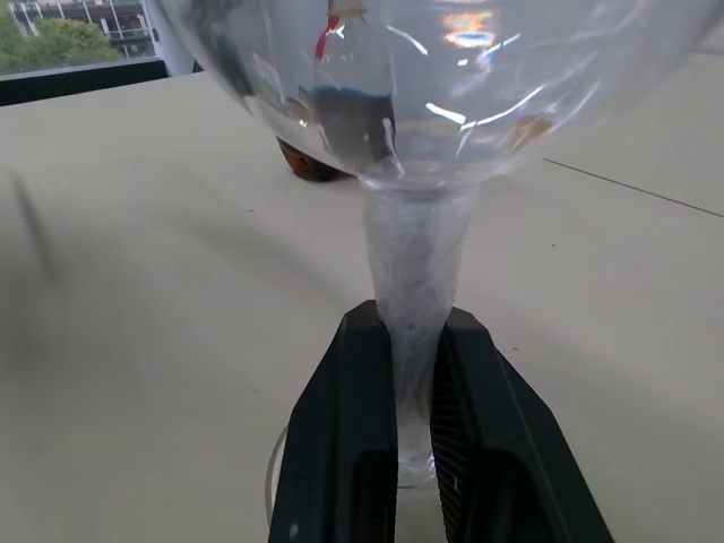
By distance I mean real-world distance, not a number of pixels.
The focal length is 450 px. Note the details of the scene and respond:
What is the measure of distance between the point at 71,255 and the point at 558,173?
254mm

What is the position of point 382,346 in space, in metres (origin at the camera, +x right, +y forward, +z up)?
(0.004, 0.072, -0.012)

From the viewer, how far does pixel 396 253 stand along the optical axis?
0.07m

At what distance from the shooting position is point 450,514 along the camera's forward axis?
70 millimetres

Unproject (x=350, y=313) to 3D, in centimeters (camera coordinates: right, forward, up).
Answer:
(-0.1, 8.3, -0.8)

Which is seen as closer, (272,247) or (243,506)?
(243,506)

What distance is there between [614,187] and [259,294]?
0.609 ft

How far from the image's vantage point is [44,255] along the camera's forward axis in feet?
0.70

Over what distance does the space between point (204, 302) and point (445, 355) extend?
12.4 cm

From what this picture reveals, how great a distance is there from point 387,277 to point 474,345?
0.060 ft

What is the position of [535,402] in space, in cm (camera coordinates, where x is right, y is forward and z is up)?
(2.7, 6.6, -1.9)

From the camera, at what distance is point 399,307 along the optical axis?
0.07 m

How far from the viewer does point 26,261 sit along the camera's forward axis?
0.21 m

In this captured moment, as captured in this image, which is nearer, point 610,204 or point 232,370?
point 232,370

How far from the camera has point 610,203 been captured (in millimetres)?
212

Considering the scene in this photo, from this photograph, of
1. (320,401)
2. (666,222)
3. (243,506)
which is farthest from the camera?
(666,222)

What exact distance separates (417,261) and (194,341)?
112mm

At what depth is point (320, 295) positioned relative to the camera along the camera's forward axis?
171 millimetres

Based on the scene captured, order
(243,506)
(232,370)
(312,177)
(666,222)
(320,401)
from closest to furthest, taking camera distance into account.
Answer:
(320,401), (243,506), (232,370), (666,222), (312,177)

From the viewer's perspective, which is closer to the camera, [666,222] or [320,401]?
[320,401]

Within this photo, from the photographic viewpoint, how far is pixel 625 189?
223 mm

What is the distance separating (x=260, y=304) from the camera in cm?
16.9

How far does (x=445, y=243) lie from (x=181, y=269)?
15.4 cm
